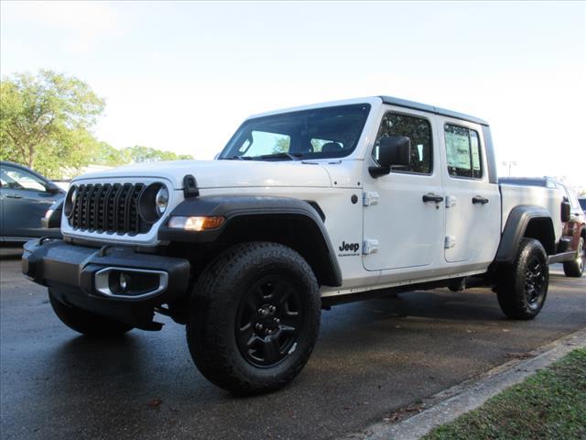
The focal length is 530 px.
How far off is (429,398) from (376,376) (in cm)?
51

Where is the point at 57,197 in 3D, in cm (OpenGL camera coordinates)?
(-432, 41, -975)

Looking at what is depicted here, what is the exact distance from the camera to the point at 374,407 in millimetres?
3100

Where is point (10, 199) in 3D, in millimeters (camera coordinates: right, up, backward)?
(-4963, 362, -9344)

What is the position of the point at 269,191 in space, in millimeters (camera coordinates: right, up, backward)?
(-143, 177, -3258)

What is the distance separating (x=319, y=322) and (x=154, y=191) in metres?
1.31

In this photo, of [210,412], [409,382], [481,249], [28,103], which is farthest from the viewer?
[28,103]

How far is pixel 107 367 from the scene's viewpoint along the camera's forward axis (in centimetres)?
385

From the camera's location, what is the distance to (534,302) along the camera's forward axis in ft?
18.2

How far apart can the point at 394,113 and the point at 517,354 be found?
7.05ft

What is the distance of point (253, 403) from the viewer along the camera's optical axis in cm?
310

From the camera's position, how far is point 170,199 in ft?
9.78

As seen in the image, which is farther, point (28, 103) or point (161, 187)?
point (28, 103)

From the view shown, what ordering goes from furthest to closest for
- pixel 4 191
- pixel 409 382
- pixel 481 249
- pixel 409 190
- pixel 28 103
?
1. pixel 28 103
2. pixel 4 191
3. pixel 481 249
4. pixel 409 190
5. pixel 409 382

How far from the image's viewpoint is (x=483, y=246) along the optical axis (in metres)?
5.02

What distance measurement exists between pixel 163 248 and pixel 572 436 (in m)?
2.29

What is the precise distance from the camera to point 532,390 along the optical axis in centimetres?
302

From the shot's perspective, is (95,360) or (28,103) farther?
(28,103)

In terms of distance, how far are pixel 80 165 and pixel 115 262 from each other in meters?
34.6

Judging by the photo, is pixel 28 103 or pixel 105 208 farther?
pixel 28 103

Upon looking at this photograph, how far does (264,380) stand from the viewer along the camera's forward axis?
3131mm

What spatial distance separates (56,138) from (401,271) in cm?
3295

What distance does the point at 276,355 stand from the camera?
3.24m
